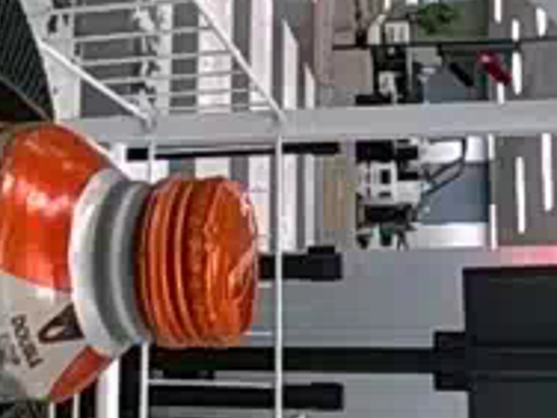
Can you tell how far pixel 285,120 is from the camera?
14.1in
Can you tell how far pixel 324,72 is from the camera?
250.0in
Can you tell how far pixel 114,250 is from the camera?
5.8in
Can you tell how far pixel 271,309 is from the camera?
79.3in
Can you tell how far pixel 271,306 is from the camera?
79.3in
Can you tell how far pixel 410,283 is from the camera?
74.0in
